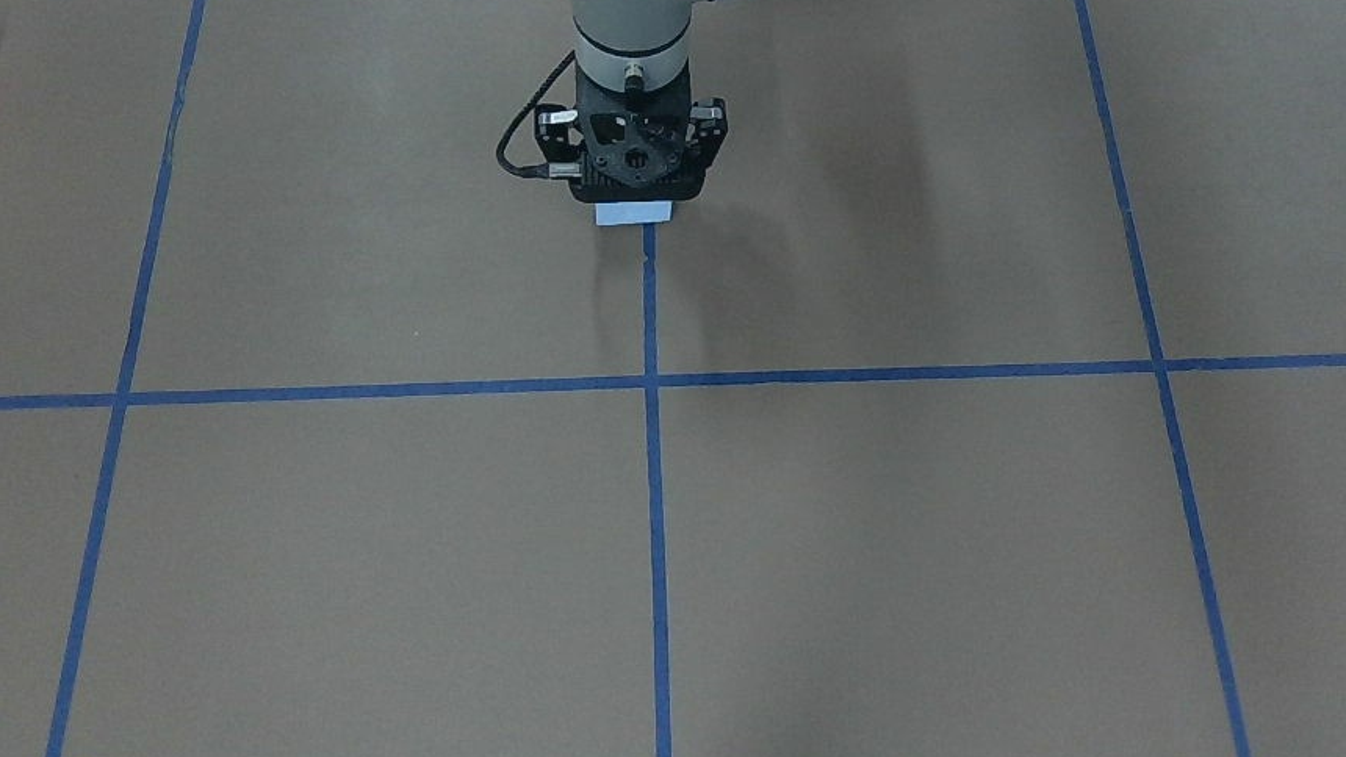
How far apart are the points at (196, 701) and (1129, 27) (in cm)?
92.9
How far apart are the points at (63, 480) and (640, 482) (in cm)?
41.7
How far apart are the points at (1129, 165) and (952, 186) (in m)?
0.156
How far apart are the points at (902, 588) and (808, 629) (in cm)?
7.5
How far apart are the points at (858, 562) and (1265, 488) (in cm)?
31.8
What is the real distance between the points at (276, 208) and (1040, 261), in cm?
62.5
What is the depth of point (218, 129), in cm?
90.4
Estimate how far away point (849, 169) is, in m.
0.921
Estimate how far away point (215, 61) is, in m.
0.927
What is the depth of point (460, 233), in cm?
87.7
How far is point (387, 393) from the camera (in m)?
0.818
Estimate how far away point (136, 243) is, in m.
0.857
